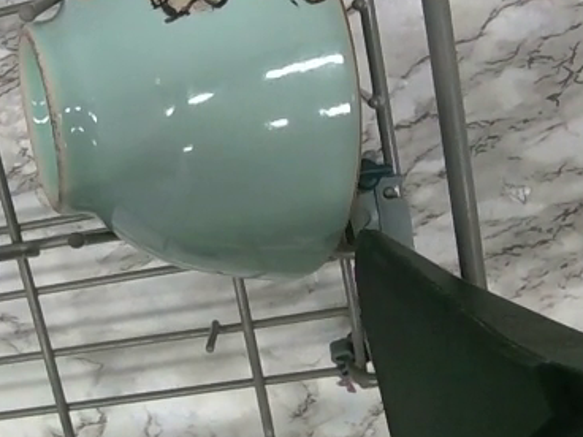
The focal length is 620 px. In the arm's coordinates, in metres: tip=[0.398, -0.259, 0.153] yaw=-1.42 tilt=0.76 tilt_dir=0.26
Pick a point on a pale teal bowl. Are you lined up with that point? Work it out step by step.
Pale teal bowl: pixel (192, 84)
Where the gripper would land if lowered straight down: (179, 236)
Gap right in the picture ~ 0.005 m
Gap up in the picture ~ 0.038 m
Picture right, in the arm's axes = (cos(yaw), sin(yaw)) = (cos(-1.42), sin(-1.42)) = (0.150, -0.989)
Picture up, in the arm's axes = (-sin(yaw), cos(yaw)) = (0.989, 0.150)
Move = gap right * picture right + gap up * picture up = 0.005 * (0.150, -0.989) + 0.038 * (0.989, 0.150) = (0.038, 0.001) m
New position = tip + move = (0.398, -0.259) + (0.038, 0.001) = (0.436, -0.258) m
Distance to move = sqrt(0.038**2 + 0.001**2) = 0.038 m
Lined up (within 0.02 m)? 0.038 >= 0.02, so no
